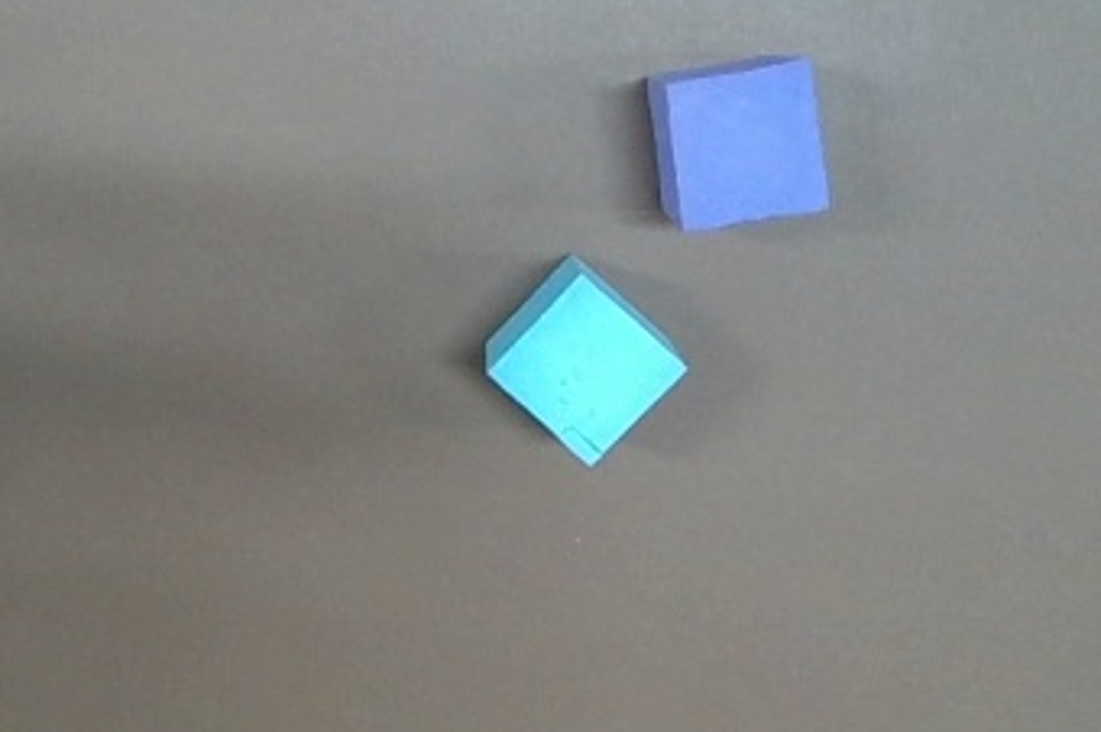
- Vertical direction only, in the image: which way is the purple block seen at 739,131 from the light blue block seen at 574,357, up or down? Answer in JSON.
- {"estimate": "up"}
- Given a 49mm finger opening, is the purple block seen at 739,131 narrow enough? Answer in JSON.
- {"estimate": false}
